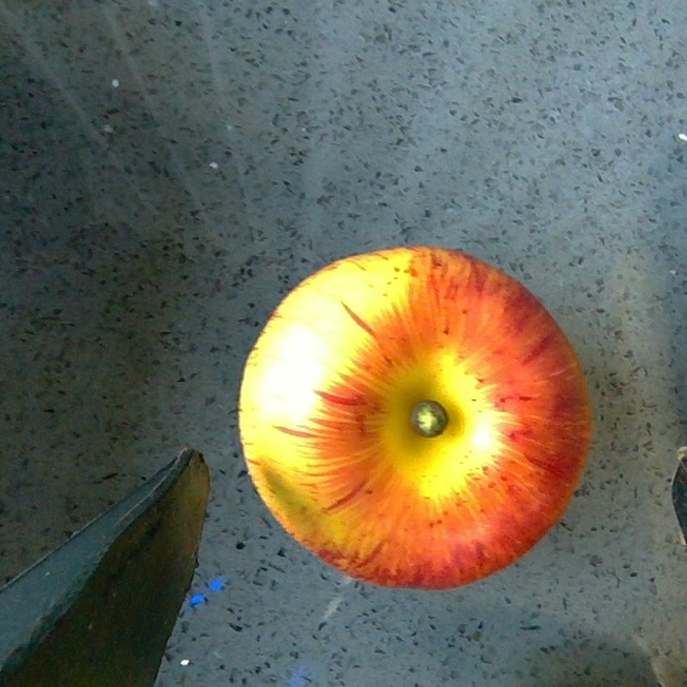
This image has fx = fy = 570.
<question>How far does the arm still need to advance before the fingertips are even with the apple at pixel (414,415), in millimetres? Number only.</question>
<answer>8</answer>
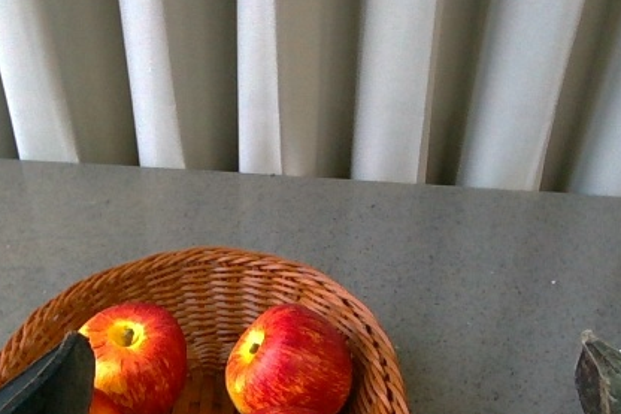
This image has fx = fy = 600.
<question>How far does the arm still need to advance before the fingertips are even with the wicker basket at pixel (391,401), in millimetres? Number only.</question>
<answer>151</answer>
